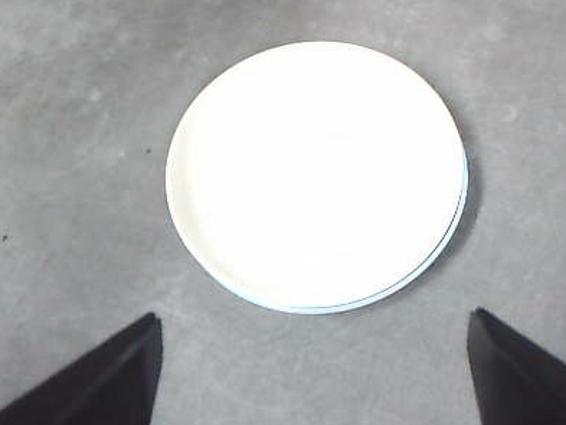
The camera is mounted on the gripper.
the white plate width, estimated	0.212 m
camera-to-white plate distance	0.475 m
